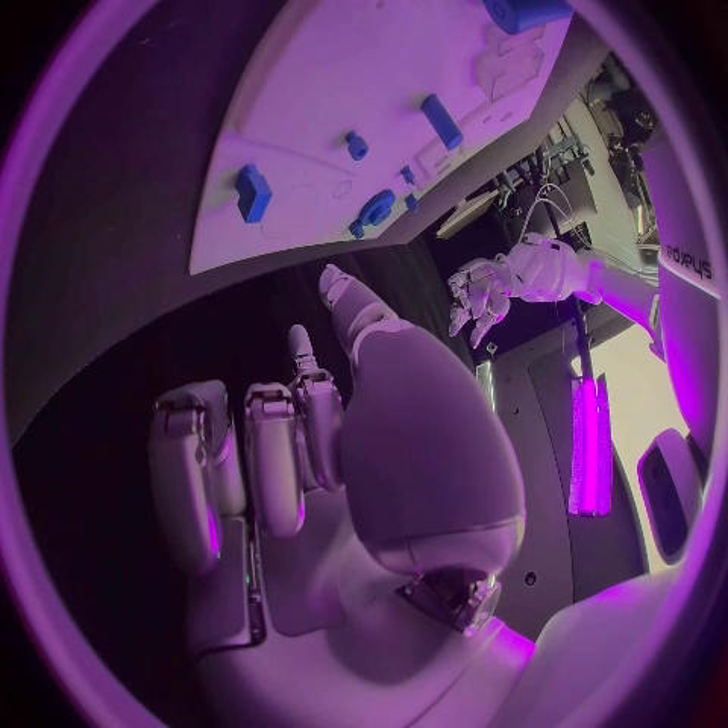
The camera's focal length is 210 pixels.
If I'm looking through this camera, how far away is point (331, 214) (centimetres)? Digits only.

22.1

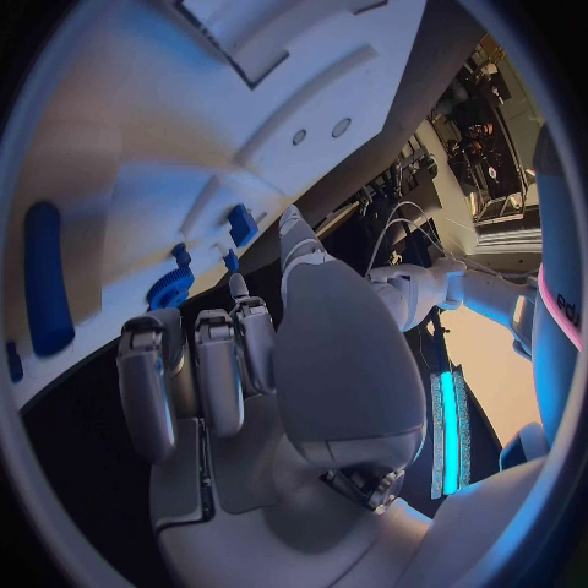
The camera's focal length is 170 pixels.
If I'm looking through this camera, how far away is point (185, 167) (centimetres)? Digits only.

7.0

